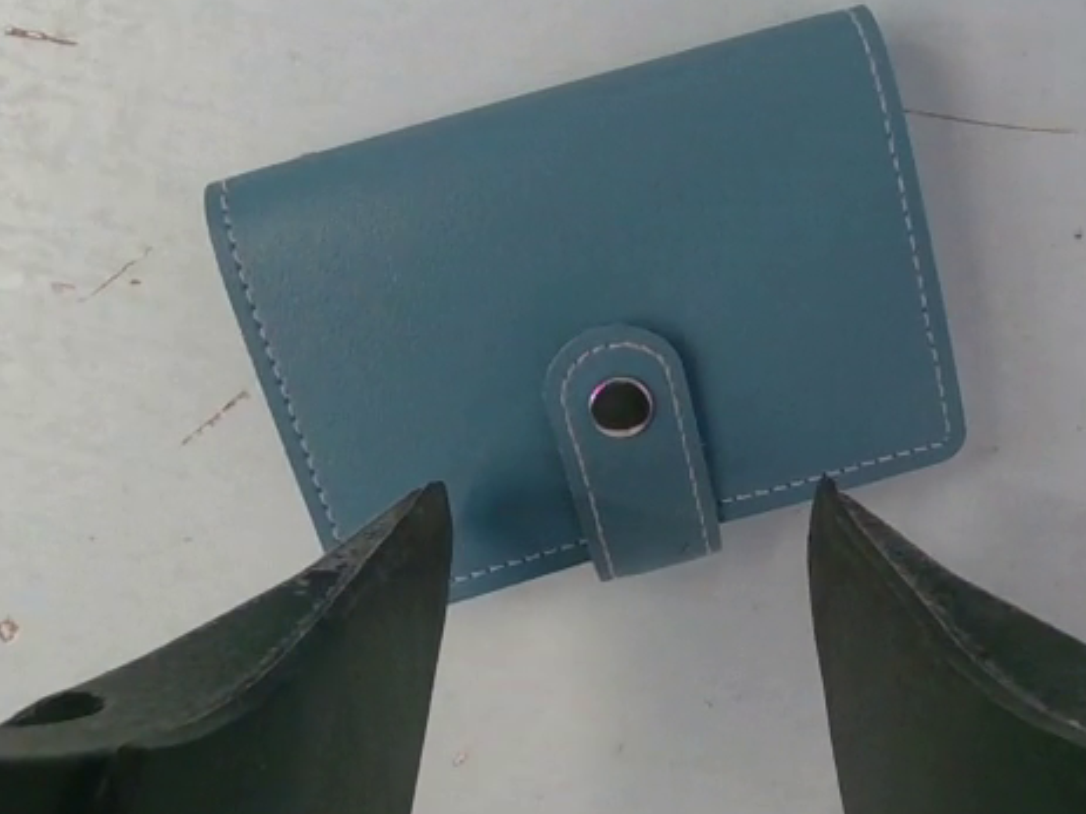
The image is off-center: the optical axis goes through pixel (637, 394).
With the camera at the origin and axes x right, y down, z forward, what are the coordinates of the small metal snap button in m? -> -0.003, 0.002, 0.154
